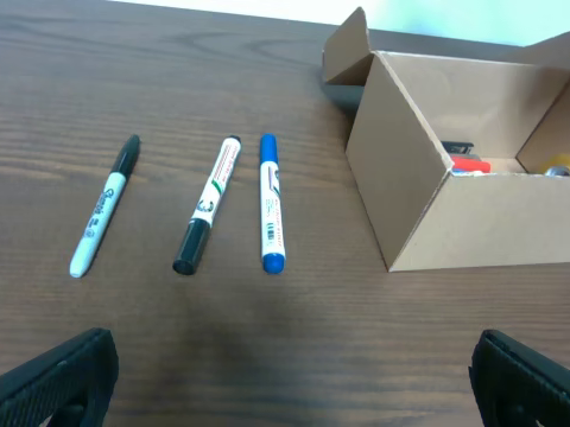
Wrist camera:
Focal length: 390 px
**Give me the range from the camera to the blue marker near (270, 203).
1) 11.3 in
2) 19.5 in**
1

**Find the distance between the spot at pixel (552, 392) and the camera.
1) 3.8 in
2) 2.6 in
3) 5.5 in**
2

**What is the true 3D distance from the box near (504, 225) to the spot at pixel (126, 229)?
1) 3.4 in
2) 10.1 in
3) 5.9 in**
2

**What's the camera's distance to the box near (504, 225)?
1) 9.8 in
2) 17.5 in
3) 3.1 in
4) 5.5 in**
1

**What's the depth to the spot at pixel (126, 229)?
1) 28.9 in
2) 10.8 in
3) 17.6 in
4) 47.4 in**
2

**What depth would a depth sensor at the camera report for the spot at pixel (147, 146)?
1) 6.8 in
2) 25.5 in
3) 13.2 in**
3

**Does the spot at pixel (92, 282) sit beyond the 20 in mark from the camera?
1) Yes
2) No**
2

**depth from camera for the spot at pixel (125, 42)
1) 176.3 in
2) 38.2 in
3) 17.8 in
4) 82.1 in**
3

